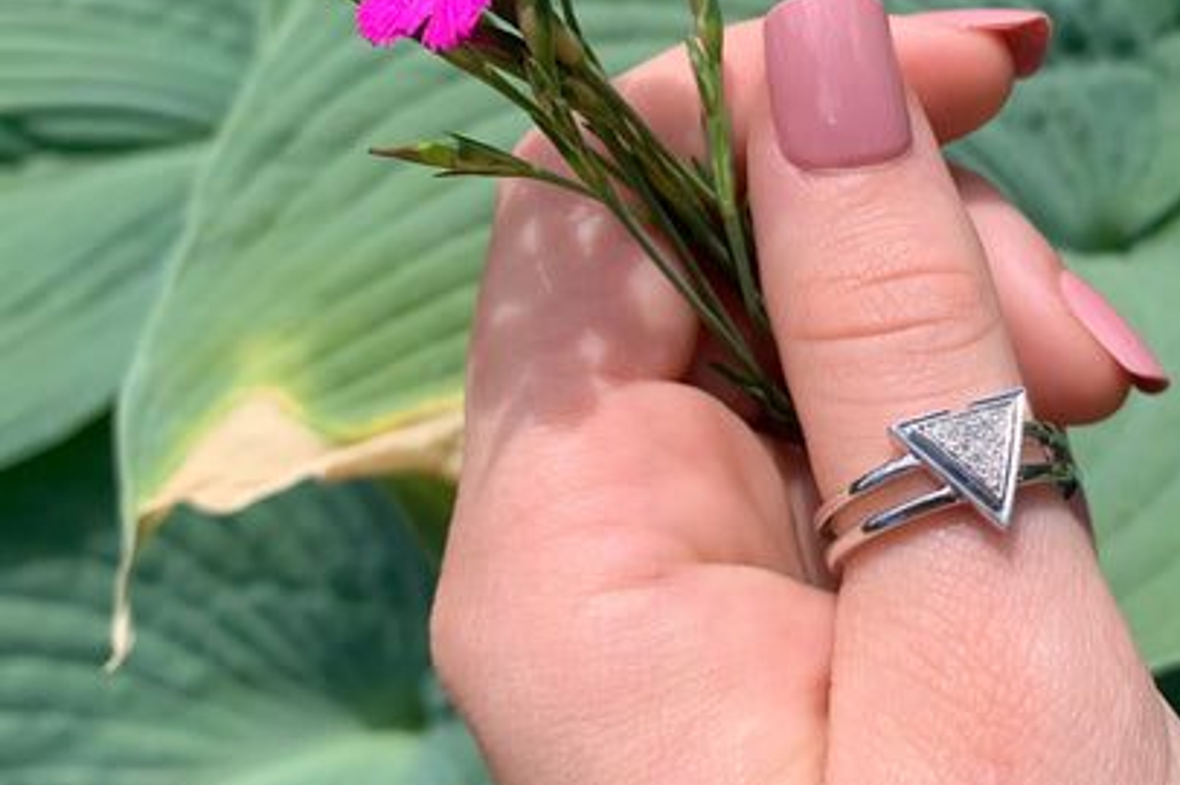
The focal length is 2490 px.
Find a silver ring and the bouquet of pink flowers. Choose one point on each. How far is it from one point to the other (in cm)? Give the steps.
Silver ring: pixel (954, 469), depth ≈ 21.1 cm
Bouquet of pink flowers: pixel (539, 33), depth ≈ 20.3 cm
Offset in the image plane ≈ 5.0 cm
Depth offset = 21.1 − 20.3 = 0.8 cm
Total distance = √(offset in the image plane² + depth offset²) = √(5.0² + 0.8²) = 5.1 cm
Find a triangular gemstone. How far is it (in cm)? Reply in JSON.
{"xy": [972, 449], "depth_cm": 21.2}
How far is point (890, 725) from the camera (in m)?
0.208
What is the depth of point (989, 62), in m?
0.258
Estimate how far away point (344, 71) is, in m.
0.312
